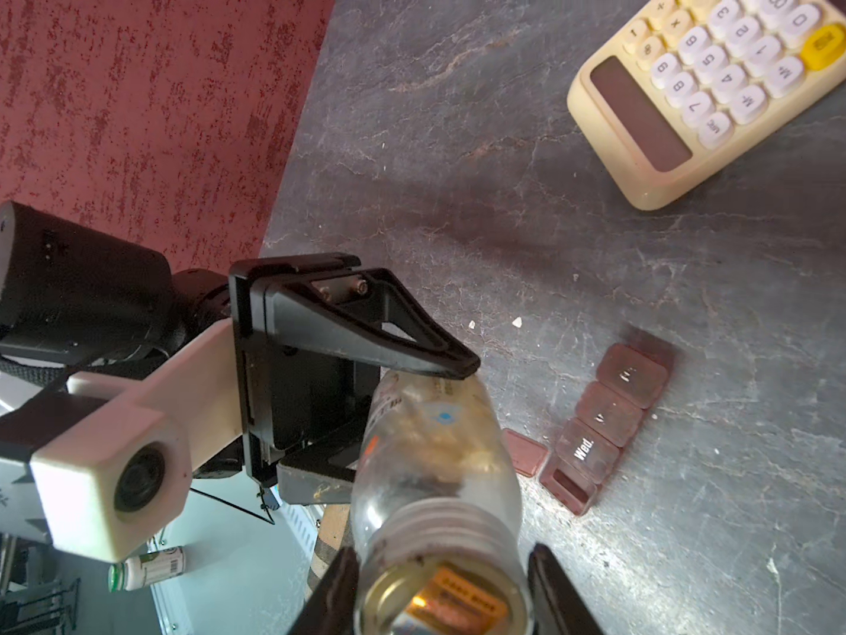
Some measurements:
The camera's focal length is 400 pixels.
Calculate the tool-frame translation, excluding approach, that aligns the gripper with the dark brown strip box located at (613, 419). Right: 4.8 inches, then down: 2.9 inches.
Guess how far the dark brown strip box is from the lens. 10.6 inches.
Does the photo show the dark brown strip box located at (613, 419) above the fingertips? Yes.
